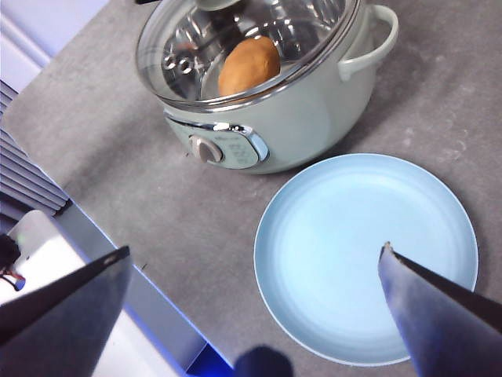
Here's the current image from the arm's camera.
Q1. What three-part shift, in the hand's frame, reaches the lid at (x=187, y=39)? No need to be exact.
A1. 0.08 m to the left, 0.08 m up, 0.34 m forward

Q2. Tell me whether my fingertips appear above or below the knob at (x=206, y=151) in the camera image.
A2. Below

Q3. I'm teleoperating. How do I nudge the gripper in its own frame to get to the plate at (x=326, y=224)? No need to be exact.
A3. 0.07 m to the right, 0.10 m down, 0.22 m forward

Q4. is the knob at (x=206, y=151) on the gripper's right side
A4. No

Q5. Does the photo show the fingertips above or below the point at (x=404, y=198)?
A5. Below

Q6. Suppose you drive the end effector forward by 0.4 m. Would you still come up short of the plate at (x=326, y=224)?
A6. No

